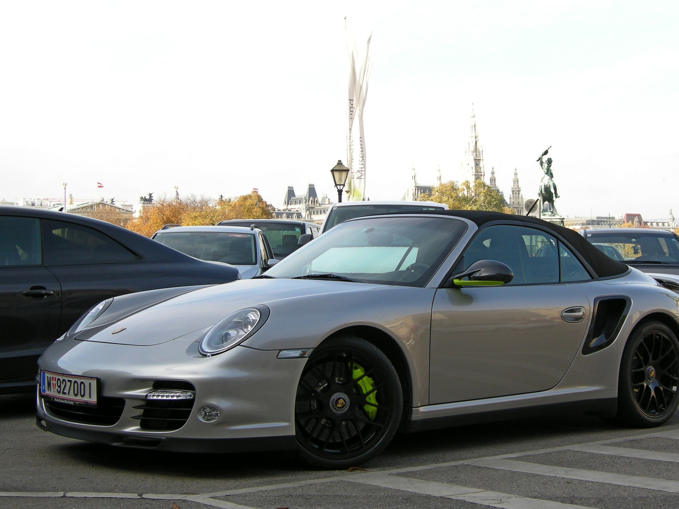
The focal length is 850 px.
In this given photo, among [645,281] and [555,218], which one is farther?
[555,218]

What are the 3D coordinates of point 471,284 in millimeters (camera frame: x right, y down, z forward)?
(719, 164, 4583)

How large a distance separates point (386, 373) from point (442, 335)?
0.42 metres

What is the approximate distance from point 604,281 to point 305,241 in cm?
768

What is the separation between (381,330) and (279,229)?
13.7 metres

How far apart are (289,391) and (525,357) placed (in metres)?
1.59

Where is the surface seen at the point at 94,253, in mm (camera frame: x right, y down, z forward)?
(-1760, -10, 6099)

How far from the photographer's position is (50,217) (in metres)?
5.98

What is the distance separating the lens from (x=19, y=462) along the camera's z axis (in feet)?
14.0

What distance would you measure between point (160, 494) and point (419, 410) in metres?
1.43

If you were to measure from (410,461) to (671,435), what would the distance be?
189 cm

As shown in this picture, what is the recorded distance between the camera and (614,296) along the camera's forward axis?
5363mm

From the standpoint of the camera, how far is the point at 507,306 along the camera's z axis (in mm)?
4790

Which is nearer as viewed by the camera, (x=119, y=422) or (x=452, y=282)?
(x=119, y=422)

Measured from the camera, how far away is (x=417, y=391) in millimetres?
4369

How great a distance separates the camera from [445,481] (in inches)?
153

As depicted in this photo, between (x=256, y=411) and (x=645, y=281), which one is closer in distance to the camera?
(x=256, y=411)

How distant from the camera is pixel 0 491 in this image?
12.0 feet

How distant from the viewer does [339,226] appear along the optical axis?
5688mm

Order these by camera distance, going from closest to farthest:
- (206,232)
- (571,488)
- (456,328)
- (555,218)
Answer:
(571,488) < (456,328) < (206,232) < (555,218)

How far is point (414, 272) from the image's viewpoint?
4.69m

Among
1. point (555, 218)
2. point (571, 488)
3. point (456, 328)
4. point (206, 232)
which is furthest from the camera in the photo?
point (555, 218)

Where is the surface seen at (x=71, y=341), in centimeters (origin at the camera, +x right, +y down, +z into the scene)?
(-143, 46, 455)
